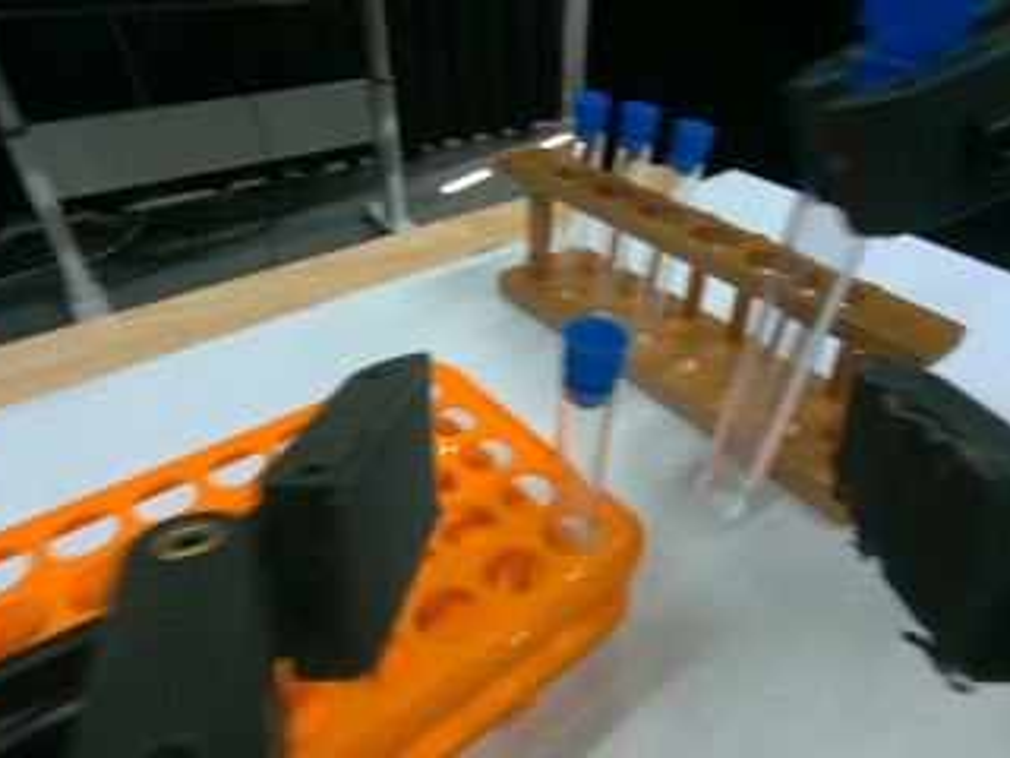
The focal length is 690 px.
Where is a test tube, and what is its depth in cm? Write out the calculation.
Position in the image: (594, 336)
Opposite edges: (558, 431), (608, 436)
Apparent span = √((608 - 558)² + (436 - 431)²) = 50 px
Actual span ≈ 1.3 cm
Distance = focal length × actual span / apparent span = 690 × 1.3 / 50 = 17.9 cm
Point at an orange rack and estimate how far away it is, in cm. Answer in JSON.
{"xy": [516, 598], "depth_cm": 19.0}
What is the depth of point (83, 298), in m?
1.456
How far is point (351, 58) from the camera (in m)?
2.041
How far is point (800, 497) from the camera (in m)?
0.293
